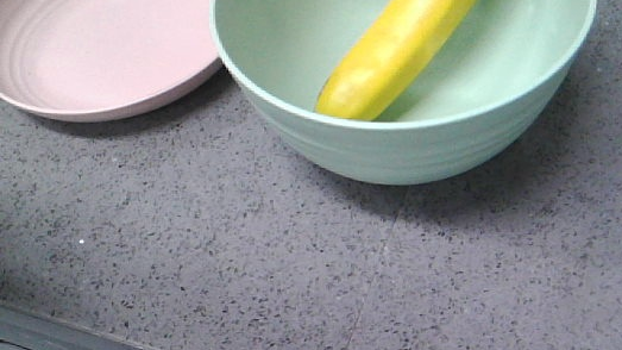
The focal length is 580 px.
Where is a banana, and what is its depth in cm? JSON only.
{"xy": [419, 20], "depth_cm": 33.5}
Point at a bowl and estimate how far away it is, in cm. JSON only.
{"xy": [495, 74], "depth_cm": 37.3}
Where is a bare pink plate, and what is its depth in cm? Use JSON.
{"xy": [86, 55], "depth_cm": 42.4}
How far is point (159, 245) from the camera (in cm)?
34.5
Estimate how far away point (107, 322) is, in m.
0.32
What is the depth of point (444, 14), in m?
0.34
